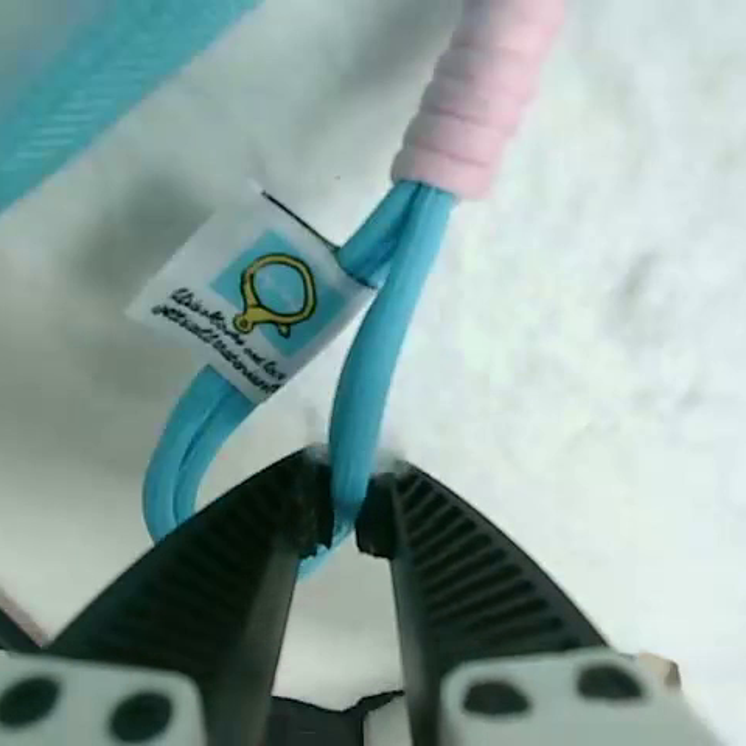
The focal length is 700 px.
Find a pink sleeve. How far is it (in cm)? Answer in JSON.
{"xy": [482, 94], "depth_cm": 10.2}
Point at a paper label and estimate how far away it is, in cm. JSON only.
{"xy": [258, 297], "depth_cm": 11.8}
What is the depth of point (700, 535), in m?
0.214
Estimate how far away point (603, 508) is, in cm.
20.4
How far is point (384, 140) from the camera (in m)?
0.130
